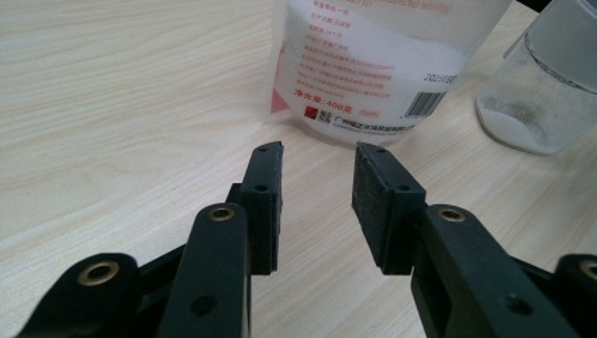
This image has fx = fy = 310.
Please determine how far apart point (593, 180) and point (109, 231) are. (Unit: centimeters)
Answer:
36 cm
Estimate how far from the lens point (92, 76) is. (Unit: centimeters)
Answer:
22 cm
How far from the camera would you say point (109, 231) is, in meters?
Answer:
0.16 m
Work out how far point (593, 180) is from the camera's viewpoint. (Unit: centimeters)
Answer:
25 cm
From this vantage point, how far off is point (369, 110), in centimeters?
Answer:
19 cm
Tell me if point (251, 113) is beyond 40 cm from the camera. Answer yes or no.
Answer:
No
